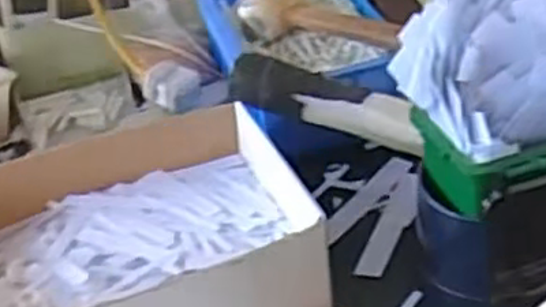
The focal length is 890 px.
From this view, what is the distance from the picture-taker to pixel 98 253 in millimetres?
613

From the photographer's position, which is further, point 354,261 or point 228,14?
point 228,14

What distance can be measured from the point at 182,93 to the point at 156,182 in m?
0.15

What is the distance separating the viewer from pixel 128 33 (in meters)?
0.89

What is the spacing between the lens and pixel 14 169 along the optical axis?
0.67m

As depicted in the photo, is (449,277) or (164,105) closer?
(449,277)

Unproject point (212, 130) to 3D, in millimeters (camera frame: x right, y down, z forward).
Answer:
(-47, -18, 704)

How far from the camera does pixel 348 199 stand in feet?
2.35

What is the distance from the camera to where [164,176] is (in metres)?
0.69

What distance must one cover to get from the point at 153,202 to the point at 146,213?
0.01 meters

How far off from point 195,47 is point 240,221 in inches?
11.34

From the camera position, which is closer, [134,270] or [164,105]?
[134,270]

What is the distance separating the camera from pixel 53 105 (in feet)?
2.83

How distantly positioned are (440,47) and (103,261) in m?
0.26

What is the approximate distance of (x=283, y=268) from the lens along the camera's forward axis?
1.888ft

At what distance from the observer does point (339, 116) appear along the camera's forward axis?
0.67m

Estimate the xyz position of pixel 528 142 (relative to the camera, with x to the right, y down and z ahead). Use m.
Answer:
(0.156, -0.007, 0.534)

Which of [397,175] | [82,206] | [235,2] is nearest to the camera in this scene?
[82,206]

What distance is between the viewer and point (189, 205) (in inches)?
25.49

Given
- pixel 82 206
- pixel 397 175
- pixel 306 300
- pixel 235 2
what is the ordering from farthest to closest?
pixel 235 2
pixel 397 175
pixel 82 206
pixel 306 300

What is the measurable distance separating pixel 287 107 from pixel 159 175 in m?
0.11

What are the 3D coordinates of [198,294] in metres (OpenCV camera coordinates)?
(-0.046, 0.087, 0.562)

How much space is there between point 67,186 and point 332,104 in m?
0.21
